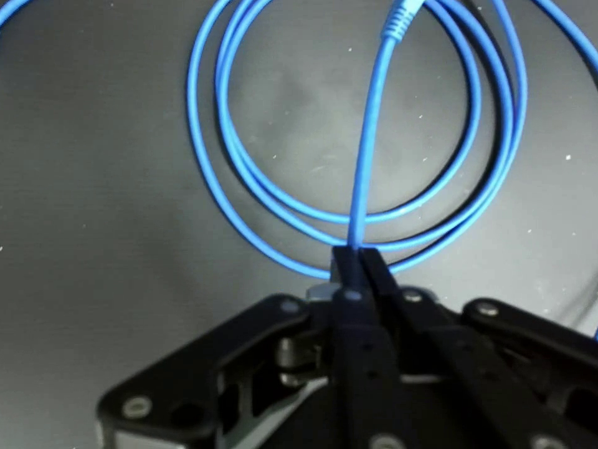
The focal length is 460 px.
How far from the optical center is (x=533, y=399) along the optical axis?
0.082 m

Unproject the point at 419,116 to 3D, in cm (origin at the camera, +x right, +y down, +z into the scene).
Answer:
(8.2, -7.4, 31.8)

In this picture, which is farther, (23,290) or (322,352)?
(23,290)

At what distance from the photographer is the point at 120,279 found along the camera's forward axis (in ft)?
0.954

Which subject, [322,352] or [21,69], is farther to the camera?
[21,69]

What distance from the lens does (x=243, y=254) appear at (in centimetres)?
30.2

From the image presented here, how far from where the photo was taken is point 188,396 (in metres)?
0.087

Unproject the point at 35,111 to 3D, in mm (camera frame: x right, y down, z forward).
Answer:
(-166, -71, 281)

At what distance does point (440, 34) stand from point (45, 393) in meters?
0.354

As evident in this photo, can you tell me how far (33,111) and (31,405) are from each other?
18.7 cm

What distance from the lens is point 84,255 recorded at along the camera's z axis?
0.942 feet

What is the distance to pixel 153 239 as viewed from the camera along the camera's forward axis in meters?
0.293

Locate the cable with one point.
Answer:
(366, 143)

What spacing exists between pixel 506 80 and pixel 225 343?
0.952 feet

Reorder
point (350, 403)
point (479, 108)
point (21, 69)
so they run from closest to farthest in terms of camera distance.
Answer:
point (350, 403) < point (21, 69) < point (479, 108)

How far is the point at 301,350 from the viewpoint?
12.2 centimetres

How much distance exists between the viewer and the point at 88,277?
0.944 ft

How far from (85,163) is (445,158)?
24.0 cm
